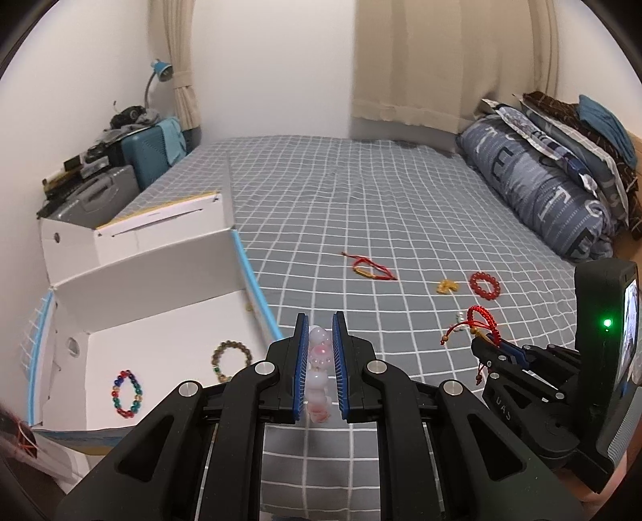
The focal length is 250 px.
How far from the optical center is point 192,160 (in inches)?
38.21

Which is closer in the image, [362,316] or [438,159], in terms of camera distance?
[362,316]

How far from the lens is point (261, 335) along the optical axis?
32.8 centimetres

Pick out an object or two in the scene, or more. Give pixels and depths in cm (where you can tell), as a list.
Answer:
- brown bead bracelet (229,357)
- multicoloured bead bracelet (127,394)
- pale pink bead bracelet (319,361)
- open white box (169,341): 30.3 cm

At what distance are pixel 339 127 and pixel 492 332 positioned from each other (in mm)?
1195

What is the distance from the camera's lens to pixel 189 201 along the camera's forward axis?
19.35 inches

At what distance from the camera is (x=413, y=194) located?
76.5 centimetres

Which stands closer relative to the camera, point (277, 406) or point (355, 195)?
point (277, 406)

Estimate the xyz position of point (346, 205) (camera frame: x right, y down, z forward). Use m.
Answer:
(0.076, -0.161, 0.676)

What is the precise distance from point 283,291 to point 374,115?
3.131ft

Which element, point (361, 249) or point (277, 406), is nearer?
point (277, 406)

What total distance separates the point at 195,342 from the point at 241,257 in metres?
0.149

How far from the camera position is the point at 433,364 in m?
0.291

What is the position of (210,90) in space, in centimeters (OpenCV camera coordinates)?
(-57.6, -91.4, 97.7)

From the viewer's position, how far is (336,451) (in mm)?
206

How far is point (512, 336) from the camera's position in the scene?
0.310m

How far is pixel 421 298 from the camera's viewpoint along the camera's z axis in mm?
387

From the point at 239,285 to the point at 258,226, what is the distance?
22.3 cm
